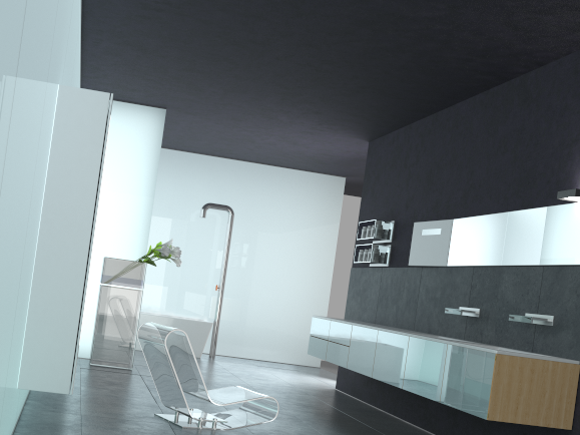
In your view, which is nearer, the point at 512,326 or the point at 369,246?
the point at 512,326

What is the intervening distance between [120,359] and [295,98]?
420 cm

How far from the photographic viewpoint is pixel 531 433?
782 centimetres

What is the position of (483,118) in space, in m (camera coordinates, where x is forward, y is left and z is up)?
(9.90, -2.08, 1.05)

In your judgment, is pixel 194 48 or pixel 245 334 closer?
pixel 194 48

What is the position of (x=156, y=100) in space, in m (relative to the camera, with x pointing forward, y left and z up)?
(12.62, 1.89, 1.65)

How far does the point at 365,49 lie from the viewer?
895cm

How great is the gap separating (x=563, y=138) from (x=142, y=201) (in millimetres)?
6595

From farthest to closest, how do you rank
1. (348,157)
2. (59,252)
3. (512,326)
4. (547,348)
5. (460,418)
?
(348,157) → (460,418) → (512,326) → (547,348) → (59,252)

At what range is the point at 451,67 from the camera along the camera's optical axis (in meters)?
9.22

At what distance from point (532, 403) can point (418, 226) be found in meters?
4.01

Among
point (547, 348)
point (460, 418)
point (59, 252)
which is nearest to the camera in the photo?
point (59, 252)

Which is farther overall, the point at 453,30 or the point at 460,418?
the point at 460,418

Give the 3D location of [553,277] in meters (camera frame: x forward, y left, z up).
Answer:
(7.89, -2.28, -0.53)

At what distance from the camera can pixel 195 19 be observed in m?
8.62

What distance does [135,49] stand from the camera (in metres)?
9.99

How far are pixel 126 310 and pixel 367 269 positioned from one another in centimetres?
348

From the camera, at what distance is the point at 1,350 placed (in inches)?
167

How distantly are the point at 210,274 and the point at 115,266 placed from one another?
5.05 metres

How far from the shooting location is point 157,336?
776 cm

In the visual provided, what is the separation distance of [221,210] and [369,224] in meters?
5.00

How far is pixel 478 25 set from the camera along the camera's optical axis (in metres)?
7.85

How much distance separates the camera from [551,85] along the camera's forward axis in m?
8.57
